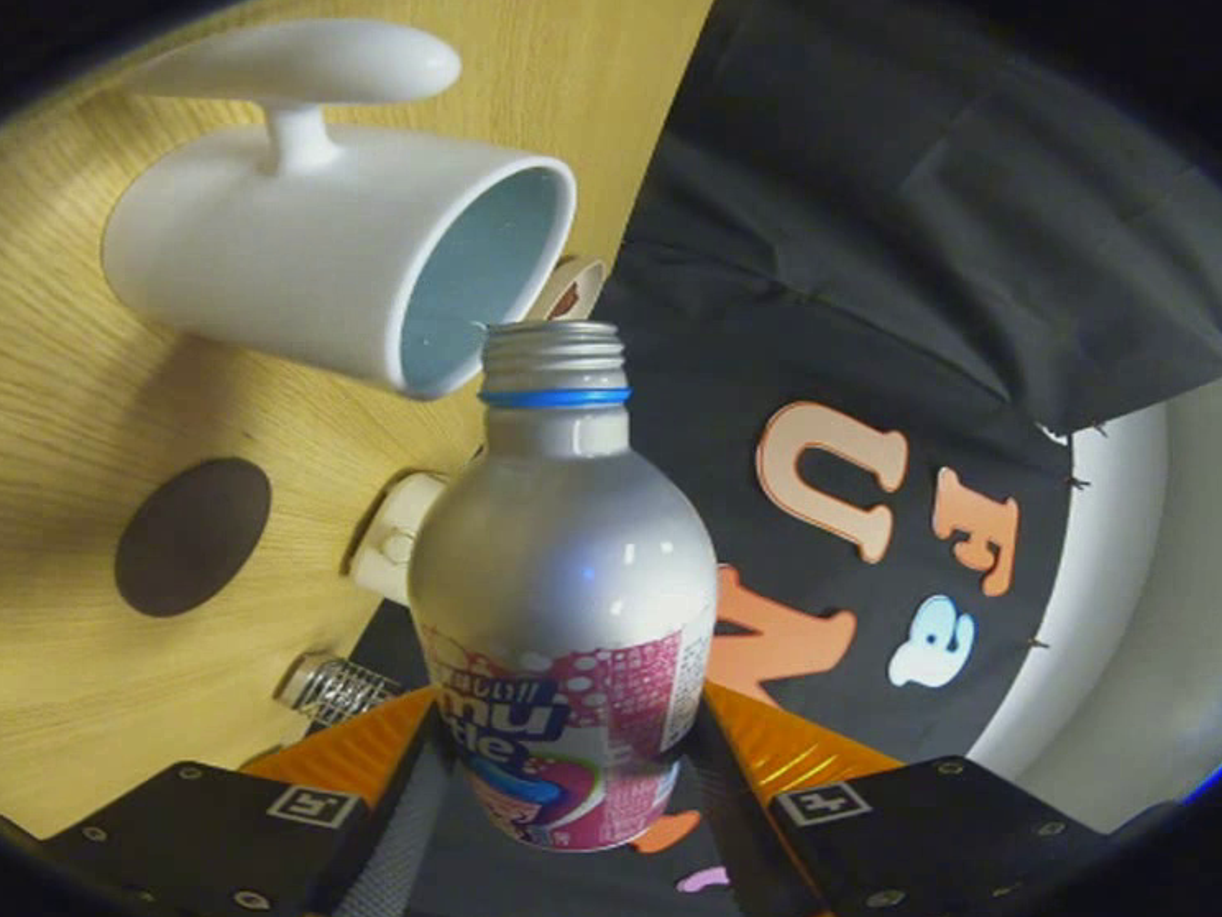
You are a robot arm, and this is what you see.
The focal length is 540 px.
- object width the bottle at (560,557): 6.2 cm.
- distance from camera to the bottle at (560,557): 9.2 cm.
